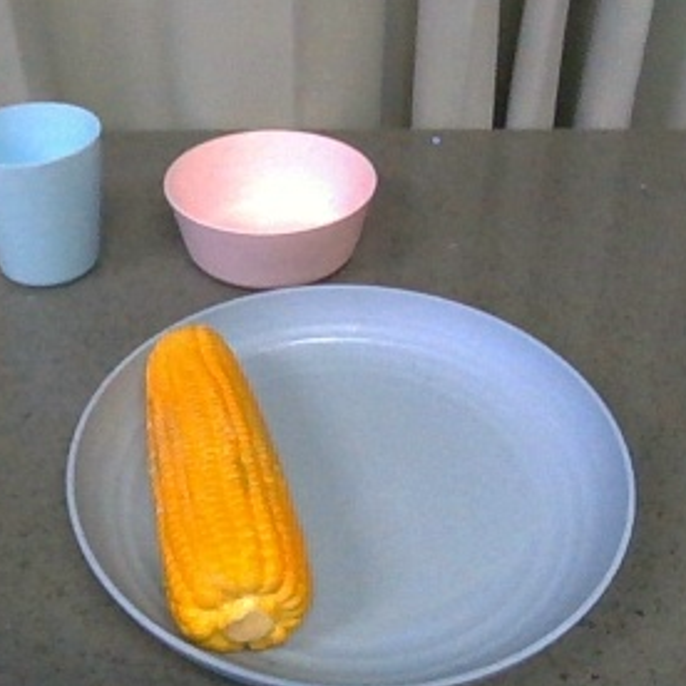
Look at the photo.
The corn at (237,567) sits 331mm from the camera.
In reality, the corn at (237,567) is 48mm wide.
